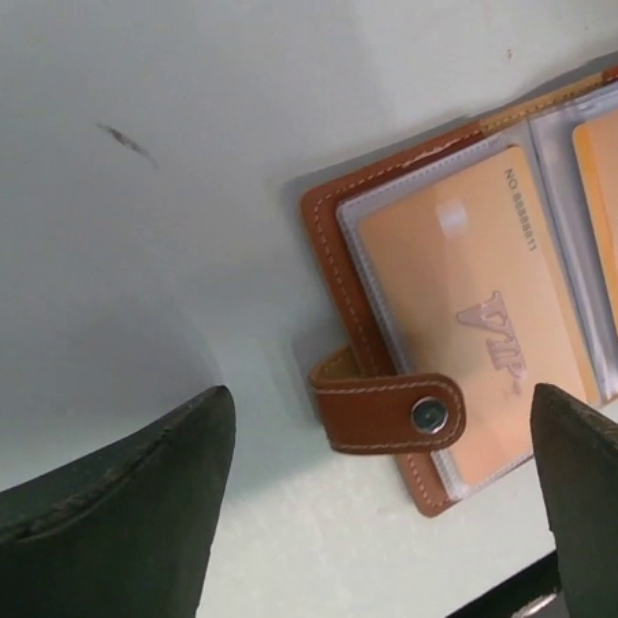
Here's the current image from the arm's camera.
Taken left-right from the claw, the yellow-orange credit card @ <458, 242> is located 21 millimeters to the right.
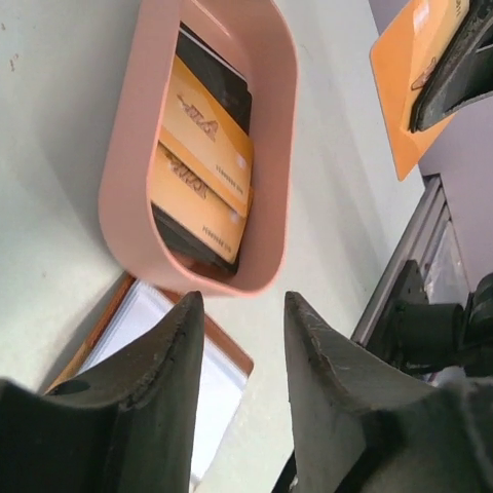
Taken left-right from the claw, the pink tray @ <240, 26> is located 2 millimeters to the left.
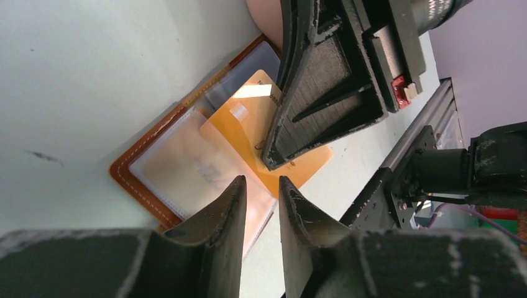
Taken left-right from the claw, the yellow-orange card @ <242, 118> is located 12 millimeters to the left.
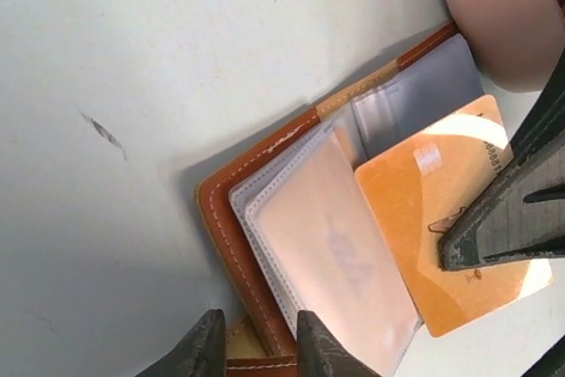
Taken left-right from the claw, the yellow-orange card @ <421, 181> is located 56 millimeters to the right.
